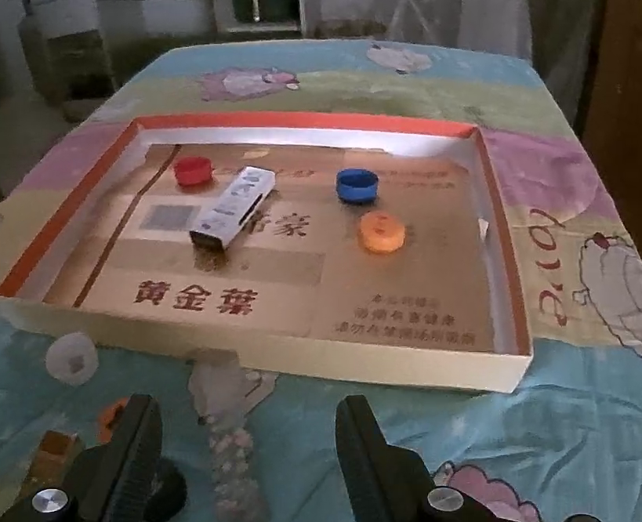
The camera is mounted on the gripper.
Give me the range from the camera to point (6, 292). In mm, please. around 250 mm
I'd like the distance from the camera to point (509, 252). In mm, please. around 265 mm
In this picture, how far from the camera is point (291, 349) in mm? around 224 mm
distance from camera to point (554, 443) in mm? around 206 mm
Determine the distance from point (618, 509) to point (173, 391). In mm, please. around 234 mm
Given 400 mm, is point (173, 391) nearer the camera than that? (yes/no) yes
Q: distance between point (54, 505) and point (6, 292) in mm? around 235 mm
Which of point (54, 505) and point (618, 509) is at the front, depth-wise? point (54, 505)
